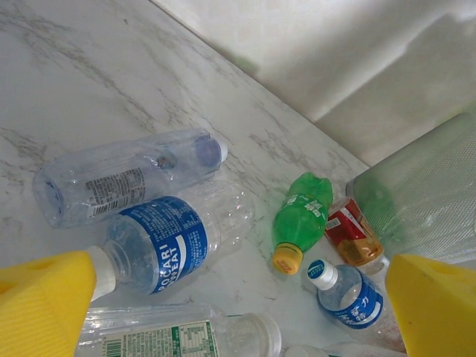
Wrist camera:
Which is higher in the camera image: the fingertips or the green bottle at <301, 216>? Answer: the green bottle at <301, 216>
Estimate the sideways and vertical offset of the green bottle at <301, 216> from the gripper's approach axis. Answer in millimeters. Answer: right 71, down 134
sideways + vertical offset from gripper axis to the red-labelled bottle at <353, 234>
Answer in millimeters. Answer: right 163, down 206
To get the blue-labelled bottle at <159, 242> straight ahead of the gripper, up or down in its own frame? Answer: down
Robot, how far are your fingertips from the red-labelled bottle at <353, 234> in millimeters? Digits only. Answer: 369
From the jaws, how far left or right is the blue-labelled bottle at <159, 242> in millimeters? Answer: left 52
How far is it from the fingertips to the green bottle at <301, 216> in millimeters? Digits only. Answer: 257
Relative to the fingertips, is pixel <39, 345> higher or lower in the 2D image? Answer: lower
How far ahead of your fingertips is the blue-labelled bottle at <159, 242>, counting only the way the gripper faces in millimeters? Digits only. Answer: 73
